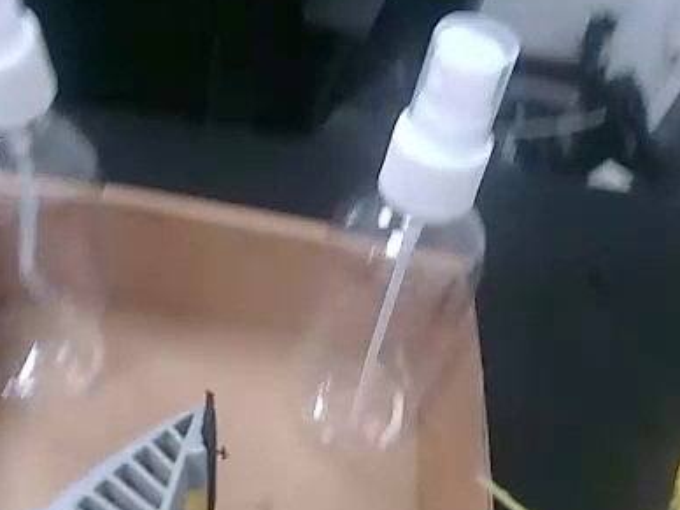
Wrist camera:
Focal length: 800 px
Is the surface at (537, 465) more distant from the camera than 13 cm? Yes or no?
Yes.
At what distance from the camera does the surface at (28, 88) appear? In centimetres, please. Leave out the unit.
17.0
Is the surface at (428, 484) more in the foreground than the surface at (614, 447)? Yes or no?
Yes.
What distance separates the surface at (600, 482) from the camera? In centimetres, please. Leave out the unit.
26.4
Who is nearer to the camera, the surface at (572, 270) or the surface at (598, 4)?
surface at (572, 270)
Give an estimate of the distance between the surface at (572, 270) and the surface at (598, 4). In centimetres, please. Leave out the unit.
149.3
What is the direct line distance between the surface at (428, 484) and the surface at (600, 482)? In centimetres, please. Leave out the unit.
6.5
